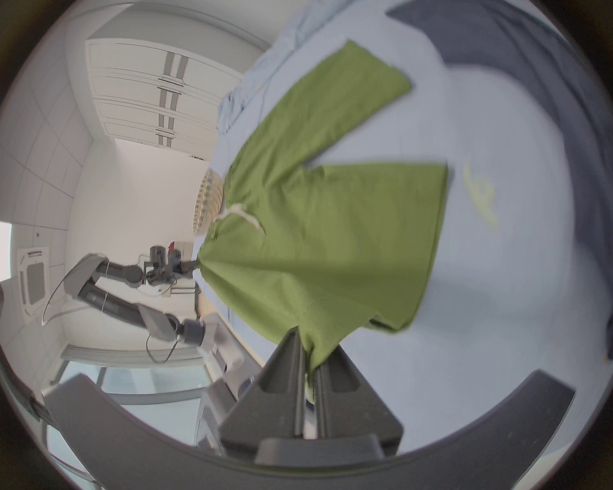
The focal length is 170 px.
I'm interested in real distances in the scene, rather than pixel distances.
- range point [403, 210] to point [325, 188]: 9.1 centimetres.
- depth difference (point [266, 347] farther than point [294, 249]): 4.8 centimetres.
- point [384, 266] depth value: 13.8 centimetres.
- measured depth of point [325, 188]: 18.7 centimetres.
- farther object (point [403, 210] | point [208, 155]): Point [208, 155].
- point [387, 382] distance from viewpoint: 11.5 centimetres.
